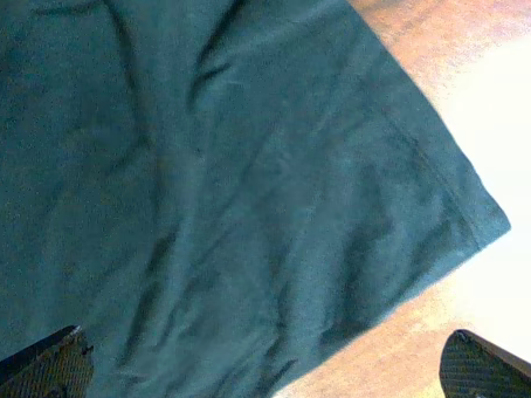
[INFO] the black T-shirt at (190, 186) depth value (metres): 0.25
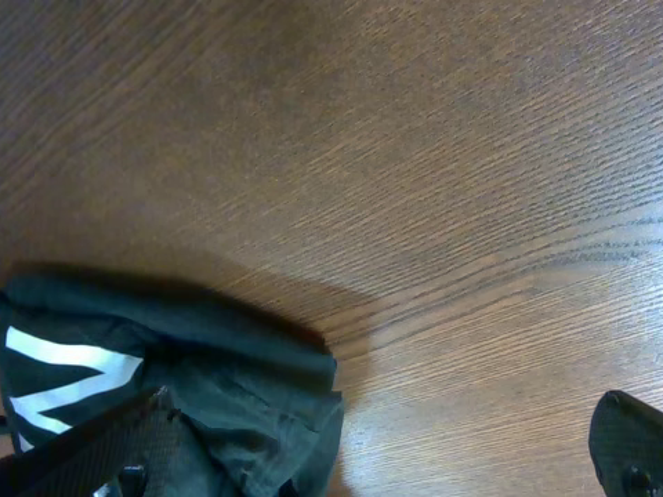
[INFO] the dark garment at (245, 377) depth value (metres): 0.26
